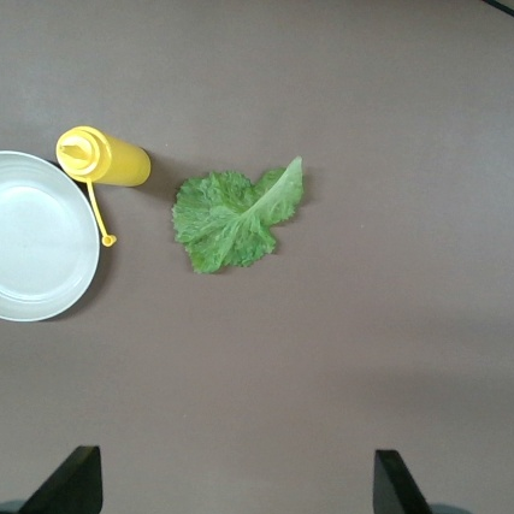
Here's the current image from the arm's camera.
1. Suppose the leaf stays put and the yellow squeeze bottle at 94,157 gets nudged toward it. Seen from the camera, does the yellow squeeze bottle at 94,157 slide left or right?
Right.
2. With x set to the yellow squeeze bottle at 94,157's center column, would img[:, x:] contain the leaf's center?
Yes.
